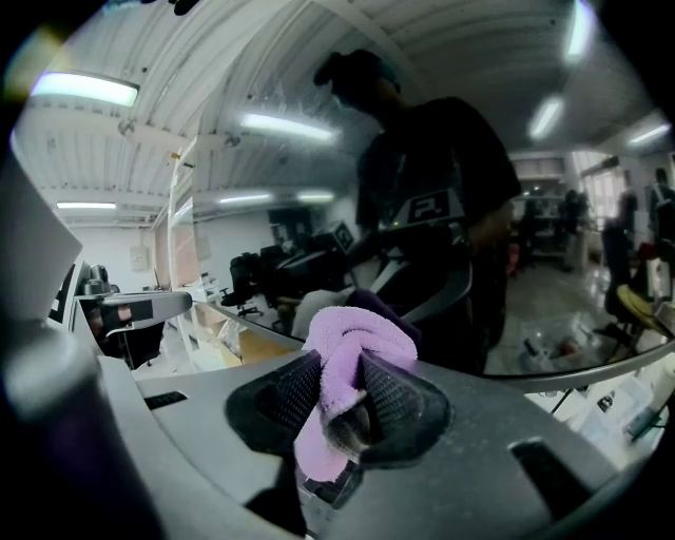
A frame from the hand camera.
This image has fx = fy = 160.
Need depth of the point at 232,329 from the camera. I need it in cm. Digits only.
53.6
